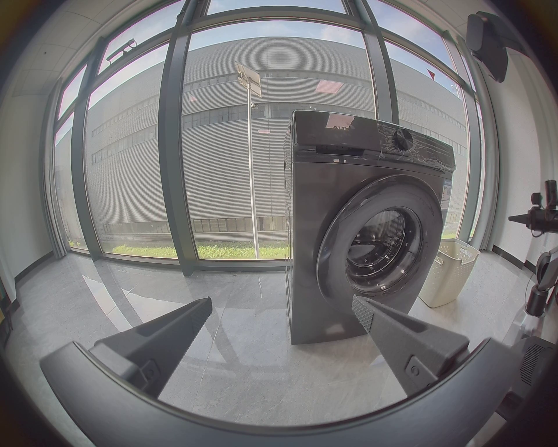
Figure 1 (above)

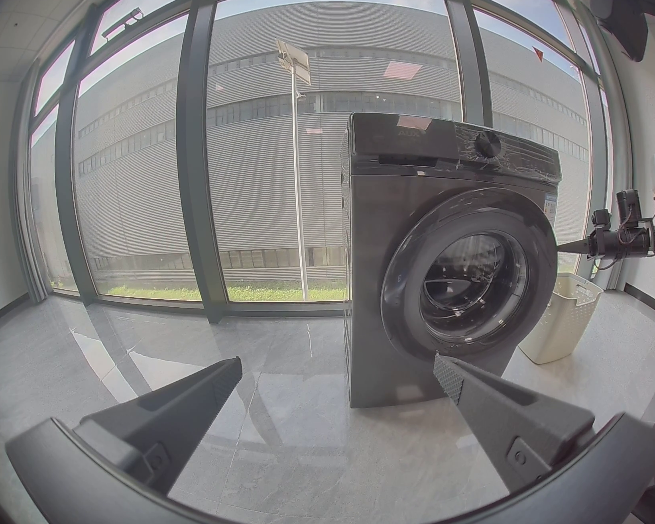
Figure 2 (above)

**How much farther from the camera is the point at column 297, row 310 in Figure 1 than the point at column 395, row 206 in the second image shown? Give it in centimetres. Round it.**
8 centimeters

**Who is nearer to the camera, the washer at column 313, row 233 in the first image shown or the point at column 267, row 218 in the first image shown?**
the washer at column 313, row 233 in the first image shown

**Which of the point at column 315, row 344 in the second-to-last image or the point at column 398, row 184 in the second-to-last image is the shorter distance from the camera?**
the point at column 398, row 184 in the second-to-last image

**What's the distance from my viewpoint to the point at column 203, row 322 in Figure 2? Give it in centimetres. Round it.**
111 centimeters

